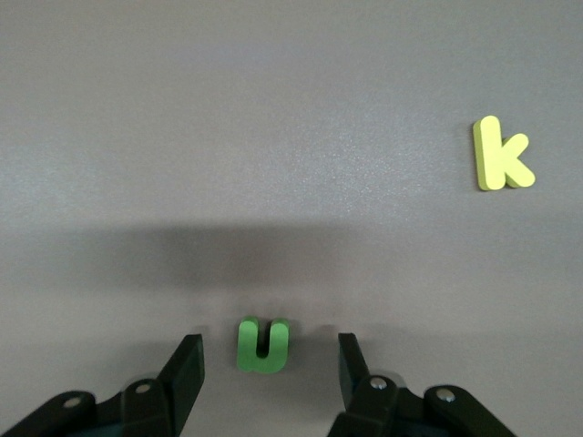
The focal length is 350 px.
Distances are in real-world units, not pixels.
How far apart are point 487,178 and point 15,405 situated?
0.811 feet

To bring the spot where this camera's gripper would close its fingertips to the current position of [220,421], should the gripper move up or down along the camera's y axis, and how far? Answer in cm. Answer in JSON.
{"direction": "down", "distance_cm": 3.8}

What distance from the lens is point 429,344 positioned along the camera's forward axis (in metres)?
0.17

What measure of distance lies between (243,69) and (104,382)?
164 millimetres

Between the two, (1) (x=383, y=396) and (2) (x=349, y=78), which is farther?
(2) (x=349, y=78)

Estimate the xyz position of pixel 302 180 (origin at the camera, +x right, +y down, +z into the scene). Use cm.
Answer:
(0.4, -1.8, 16.5)

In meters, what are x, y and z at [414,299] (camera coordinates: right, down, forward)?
(0.057, 0.037, 0.166)

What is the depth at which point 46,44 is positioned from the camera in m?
0.17

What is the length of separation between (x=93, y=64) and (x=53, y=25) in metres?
0.03

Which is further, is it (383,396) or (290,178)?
(290,178)

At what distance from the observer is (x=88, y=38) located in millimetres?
165

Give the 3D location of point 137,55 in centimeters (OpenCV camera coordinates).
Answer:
(-7.4, -7.8, 16.5)

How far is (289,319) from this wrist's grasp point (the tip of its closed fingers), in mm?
16

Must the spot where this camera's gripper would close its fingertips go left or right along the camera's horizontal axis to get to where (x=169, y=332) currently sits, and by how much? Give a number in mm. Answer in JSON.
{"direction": "left", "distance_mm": 48}

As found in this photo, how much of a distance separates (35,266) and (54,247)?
0.01 m

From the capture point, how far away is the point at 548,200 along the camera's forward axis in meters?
0.16

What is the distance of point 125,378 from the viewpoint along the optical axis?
16.9cm

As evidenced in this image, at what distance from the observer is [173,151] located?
0.17m

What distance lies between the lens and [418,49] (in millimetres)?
163

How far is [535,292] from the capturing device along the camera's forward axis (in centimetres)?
16.5

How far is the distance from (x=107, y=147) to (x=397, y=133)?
137mm

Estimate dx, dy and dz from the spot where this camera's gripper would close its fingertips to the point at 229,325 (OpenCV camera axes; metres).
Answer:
(-0.020, -0.010, 0.004)

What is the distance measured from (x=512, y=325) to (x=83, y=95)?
0.758 ft

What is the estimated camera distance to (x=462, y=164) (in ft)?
0.54
